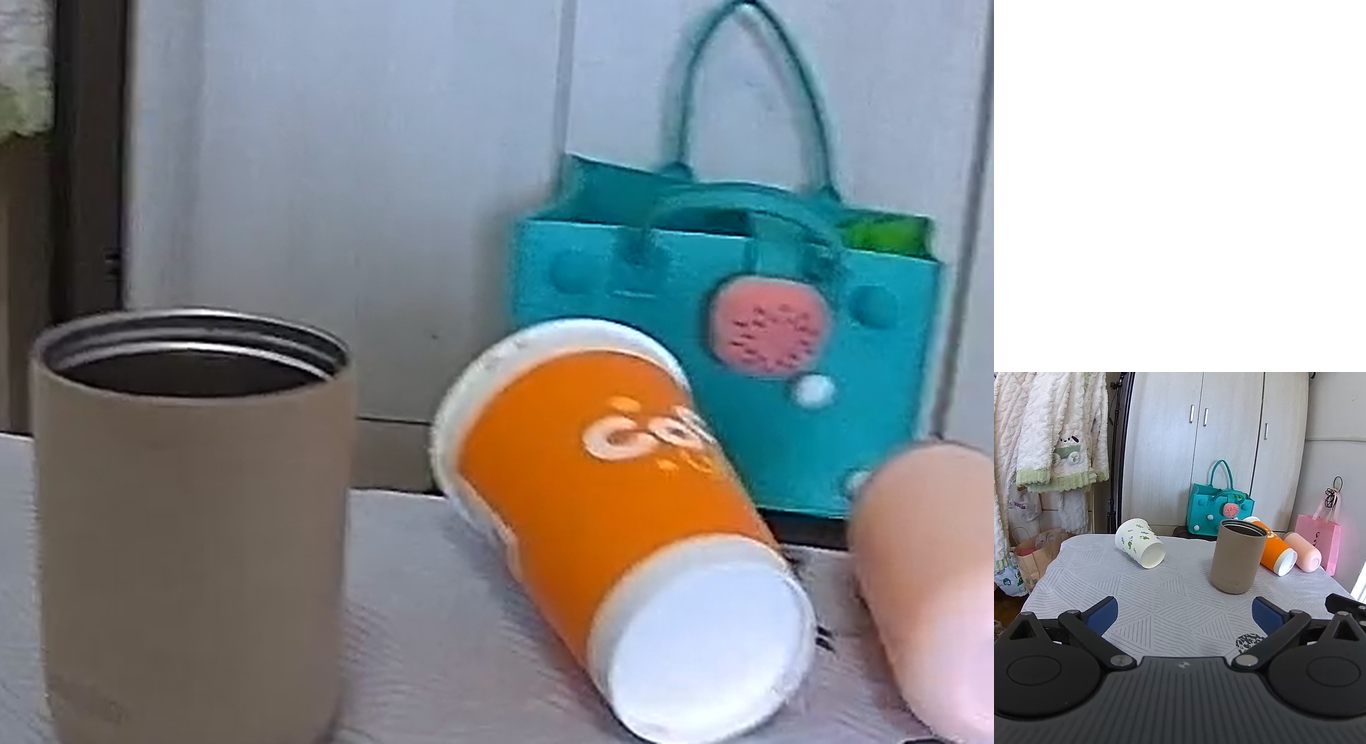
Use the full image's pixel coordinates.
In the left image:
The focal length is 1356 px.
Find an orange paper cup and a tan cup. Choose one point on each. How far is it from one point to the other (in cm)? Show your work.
Orange paper cup: pixel (632, 532), depth ≈ 35.2 cm
Tan cup: pixel (189, 554), depth ≈ 28.5 cm
Offset across the image ≈ 10.4 cm
Depth offset = 35.2 − 28.5 = 6.7 cm
Straight-line distance = √(offset across the image² + depth offset²) = √(10.4² + 6.7²) = 12.4 cm
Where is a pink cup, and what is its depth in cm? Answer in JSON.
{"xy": [969, 622], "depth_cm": 34.2}
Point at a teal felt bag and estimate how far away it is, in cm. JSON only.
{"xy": [723, 322], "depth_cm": 87.4}
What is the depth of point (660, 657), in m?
0.340
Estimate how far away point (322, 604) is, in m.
0.311
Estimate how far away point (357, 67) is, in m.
1.051
